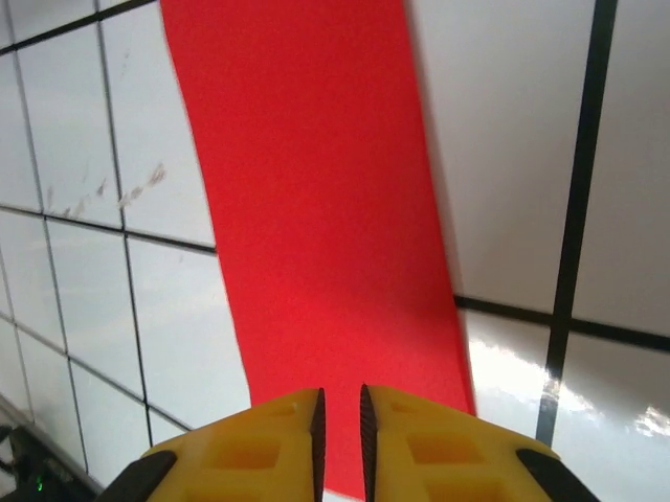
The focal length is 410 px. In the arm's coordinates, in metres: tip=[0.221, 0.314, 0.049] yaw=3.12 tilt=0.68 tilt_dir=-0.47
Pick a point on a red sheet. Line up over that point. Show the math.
Red sheet: at (298, 88)
Where the gripper would land: (420, 347)
Offset right in the picture ≈ -0.041 m
Offset up in the picture ≈ 0.079 m
Picture right, in the arm's axes = (cos(yaw), sin(yaw)) = (cos(3.12), sin(3.12)) = (-1.000, 0.022)
Picture up, in the arm's axes = (-sin(yaw), cos(yaw)) = (-0.022, -1.000)
Move = offset right × picture right + offset up × picture up = -0.041 × (-1.000, 0.022) + 0.079 × (-0.022, -1.000) = (0.039, -0.080) m
Target = tip + move = (0.221, 0.314) + (0.039, -0.080) = (0.260, 0.234) m
Distance to move = √(0.039² + (-0.080)²) = 0.089 m
Lined up before moving (within 0.02 m)? 0.089 ≥ 0.02, so no
